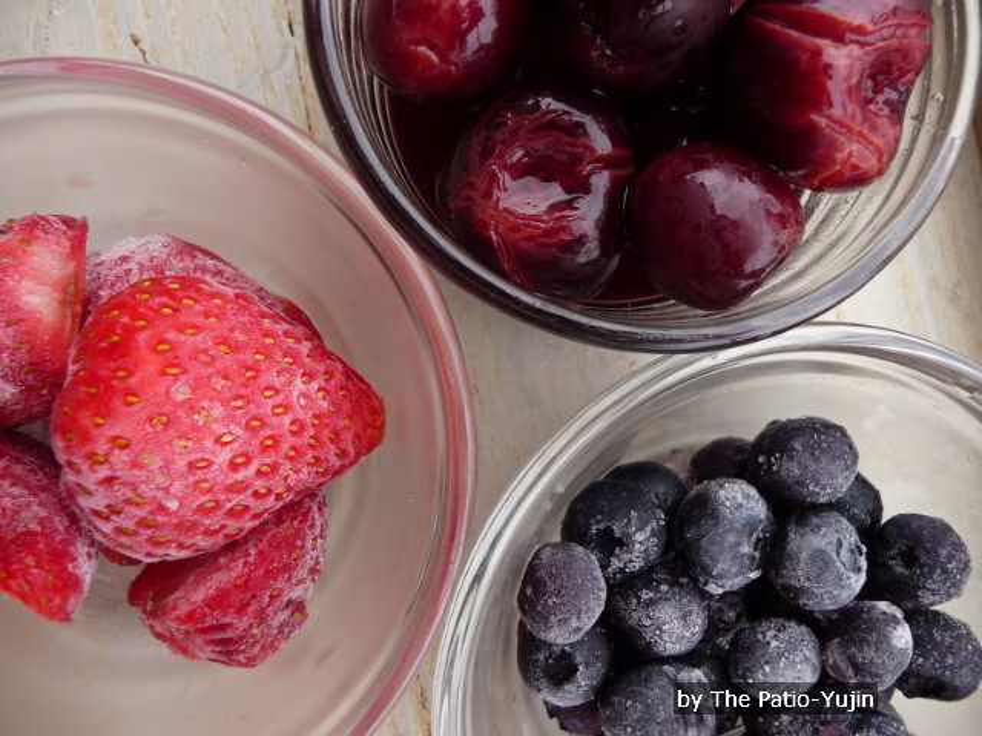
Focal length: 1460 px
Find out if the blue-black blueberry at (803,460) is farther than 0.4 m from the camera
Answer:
nope
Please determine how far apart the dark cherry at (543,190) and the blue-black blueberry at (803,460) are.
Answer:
0.054 m
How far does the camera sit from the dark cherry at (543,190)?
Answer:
0.165 m
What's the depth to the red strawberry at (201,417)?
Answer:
0.175 m
